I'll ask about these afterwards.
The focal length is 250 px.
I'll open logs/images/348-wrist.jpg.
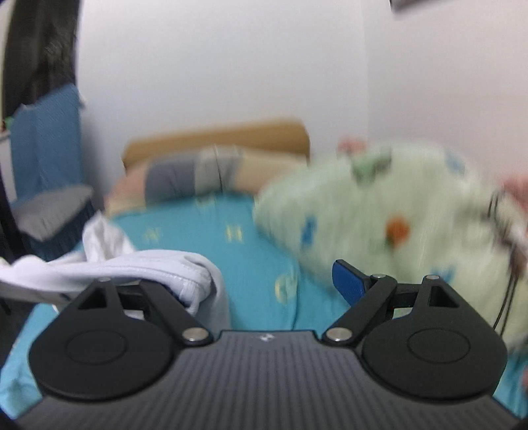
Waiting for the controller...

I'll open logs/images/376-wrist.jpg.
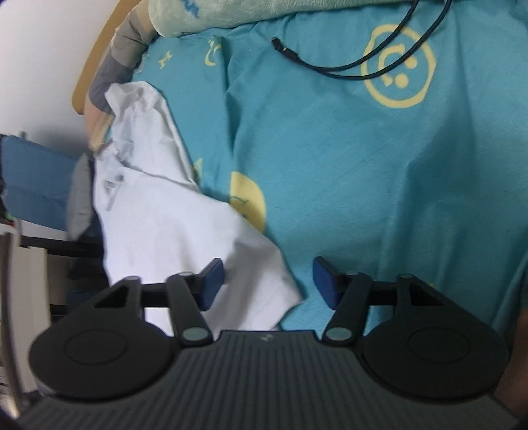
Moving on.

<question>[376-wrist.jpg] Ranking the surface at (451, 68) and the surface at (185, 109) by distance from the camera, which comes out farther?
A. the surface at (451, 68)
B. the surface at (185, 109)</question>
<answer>B. the surface at (185, 109)</answer>
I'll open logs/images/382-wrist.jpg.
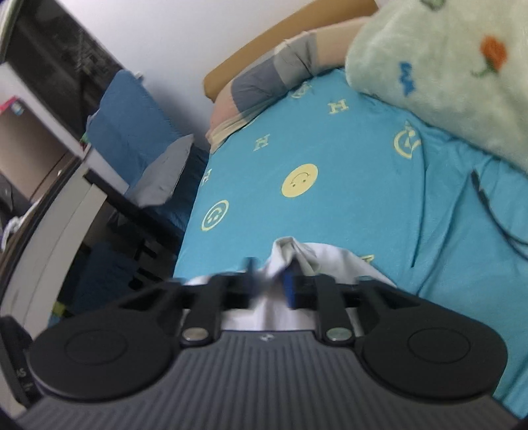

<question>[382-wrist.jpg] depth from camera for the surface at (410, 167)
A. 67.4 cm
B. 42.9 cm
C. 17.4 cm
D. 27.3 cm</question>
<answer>D. 27.3 cm</answer>
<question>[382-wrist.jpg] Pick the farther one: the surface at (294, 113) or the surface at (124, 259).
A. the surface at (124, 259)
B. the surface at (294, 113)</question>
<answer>A. the surface at (124, 259)</answer>
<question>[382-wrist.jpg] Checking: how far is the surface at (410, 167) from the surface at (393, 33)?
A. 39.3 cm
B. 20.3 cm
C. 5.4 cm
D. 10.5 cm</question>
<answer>B. 20.3 cm</answer>
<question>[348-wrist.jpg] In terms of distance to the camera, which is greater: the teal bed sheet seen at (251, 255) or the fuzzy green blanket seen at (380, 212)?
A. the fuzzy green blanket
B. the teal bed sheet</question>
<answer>B. the teal bed sheet</answer>
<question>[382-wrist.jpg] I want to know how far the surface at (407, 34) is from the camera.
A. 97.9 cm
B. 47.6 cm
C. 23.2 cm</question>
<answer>C. 23.2 cm</answer>
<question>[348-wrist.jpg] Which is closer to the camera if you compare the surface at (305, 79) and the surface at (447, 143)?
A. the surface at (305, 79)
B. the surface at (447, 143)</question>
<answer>B. the surface at (447, 143)</answer>
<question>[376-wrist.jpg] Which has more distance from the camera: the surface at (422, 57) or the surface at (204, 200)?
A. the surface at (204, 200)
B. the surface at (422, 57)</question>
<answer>A. the surface at (204, 200)</answer>
